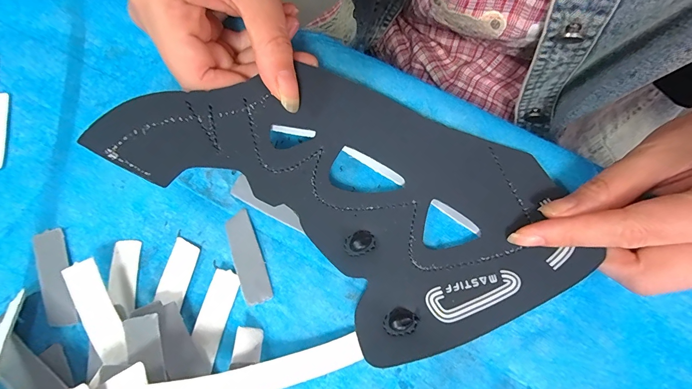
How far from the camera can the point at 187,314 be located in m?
0.16

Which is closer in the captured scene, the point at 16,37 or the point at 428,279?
the point at 428,279

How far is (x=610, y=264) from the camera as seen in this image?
0.16 meters

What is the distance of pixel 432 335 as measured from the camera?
16.2 cm

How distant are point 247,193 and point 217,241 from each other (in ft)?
0.09

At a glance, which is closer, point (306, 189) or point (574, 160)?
point (306, 189)

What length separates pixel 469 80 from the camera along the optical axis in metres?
0.30

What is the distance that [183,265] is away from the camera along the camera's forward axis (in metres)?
0.17

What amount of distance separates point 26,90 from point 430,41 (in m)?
0.30

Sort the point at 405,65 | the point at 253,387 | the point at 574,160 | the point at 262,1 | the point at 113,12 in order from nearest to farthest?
the point at 253,387 → the point at 262,1 → the point at 574,160 → the point at 113,12 → the point at 405,65

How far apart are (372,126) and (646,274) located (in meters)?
0.14

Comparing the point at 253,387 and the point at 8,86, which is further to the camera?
the point at 8,86

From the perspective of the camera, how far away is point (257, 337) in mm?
157

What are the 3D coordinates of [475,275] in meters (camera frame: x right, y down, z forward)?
(0.065, 0.041, 0.172)

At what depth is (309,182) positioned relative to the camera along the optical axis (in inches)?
6.75

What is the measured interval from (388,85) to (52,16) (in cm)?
21.2

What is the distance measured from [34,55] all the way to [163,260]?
153 millimetres

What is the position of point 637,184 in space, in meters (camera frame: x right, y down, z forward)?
(0.134, -0.005, 0.157)

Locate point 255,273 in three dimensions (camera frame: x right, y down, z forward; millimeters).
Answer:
(-45, 39, 168)

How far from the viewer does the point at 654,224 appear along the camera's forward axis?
141mm

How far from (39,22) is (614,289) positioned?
361 mm

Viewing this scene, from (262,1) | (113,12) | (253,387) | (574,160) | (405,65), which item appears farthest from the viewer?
(405,65)

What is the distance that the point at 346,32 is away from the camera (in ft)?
1.24
